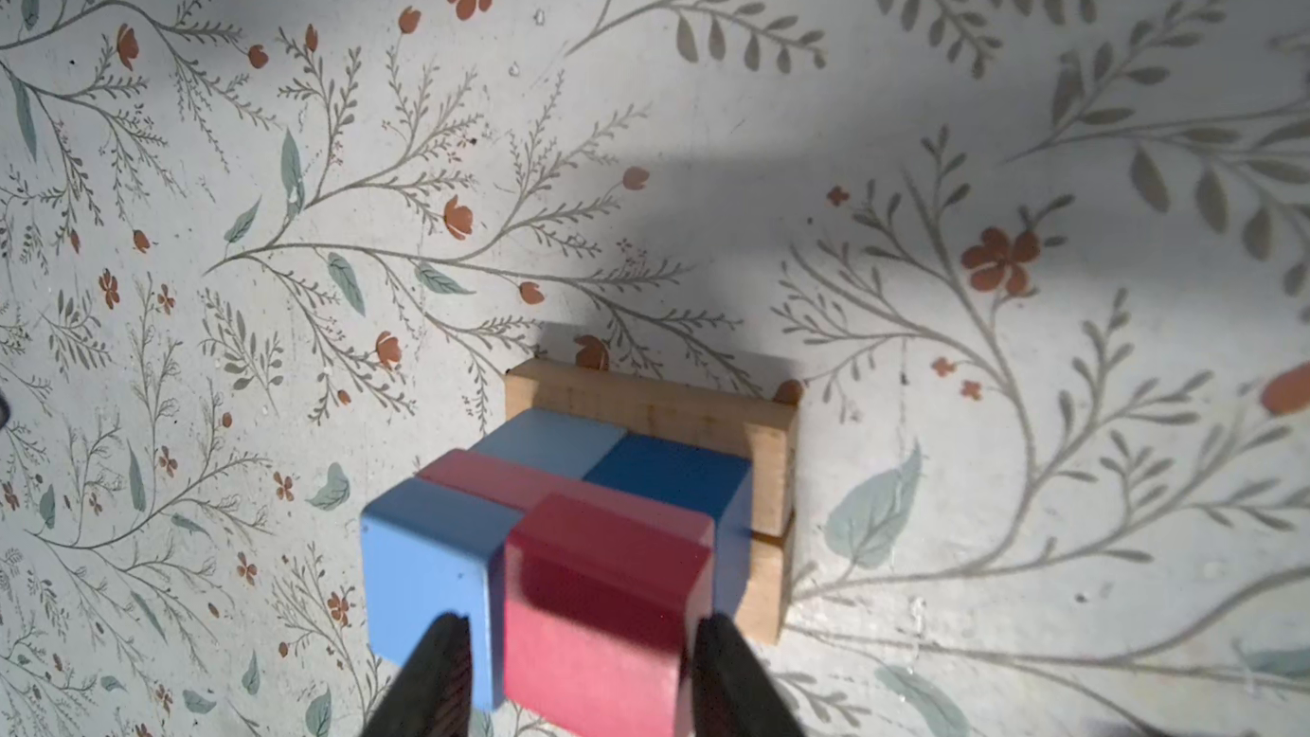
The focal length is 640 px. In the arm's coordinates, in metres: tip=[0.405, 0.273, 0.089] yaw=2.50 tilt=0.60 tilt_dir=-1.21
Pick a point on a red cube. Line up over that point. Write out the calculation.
Red cube: pixel (598, 577)
Going straight down, the gripper lands at: (584, 639)
Error right in the picture ≈ 0.001 m
Error up in the picture ≈ 0.010 m
Picture right, in the arm's axes = (cos(yaw), sin(yaw)) = (cos(2.50), sin(2.50)) = (-0.801, 0.598)
Picture up, in the arm's axes = (-sin(yaw), cos(yaw)) = (-0.598, -0.801)
Move = error right × picture right + error up × picture up = 0.001 × (-0.801, 0.598) + 0.010 × (-0.598, -0.801) = (-0.007, -0.007) m
Goal = tip + move = (0.405, 0.273) + (-0.007, -0.007) = (0.398, 0.266) m
Distance to move = √((-0.007)² + (-0.007)²) = 0.010 m
Lined up to begin with (within 0.02 m)? 0.010 < 0.02, so yes
